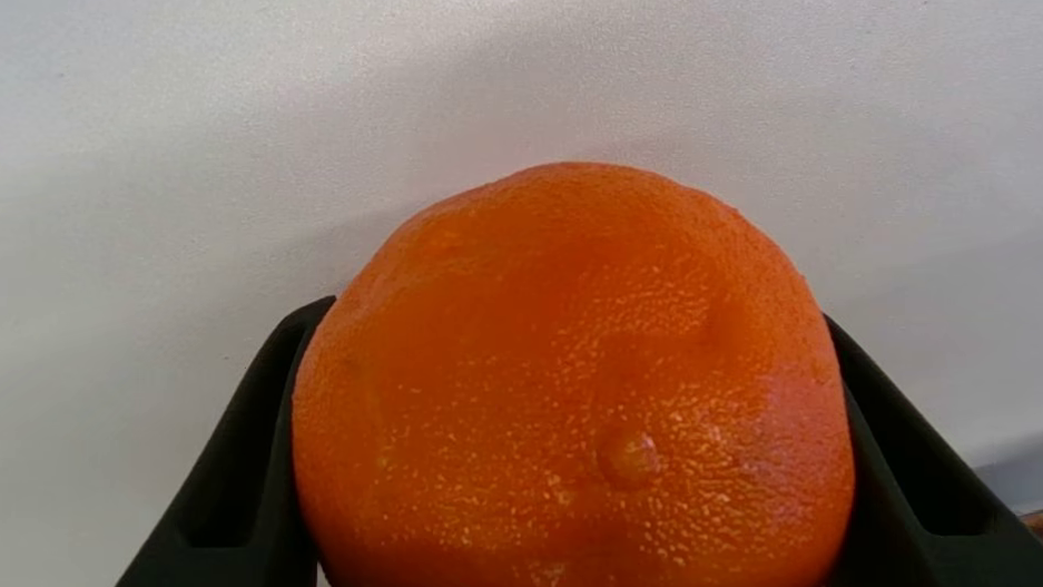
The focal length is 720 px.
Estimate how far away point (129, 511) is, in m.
0.163
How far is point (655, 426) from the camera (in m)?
0.069
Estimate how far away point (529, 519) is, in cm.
6.8
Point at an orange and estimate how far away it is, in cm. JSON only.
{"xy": [571, 443], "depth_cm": 6.9}
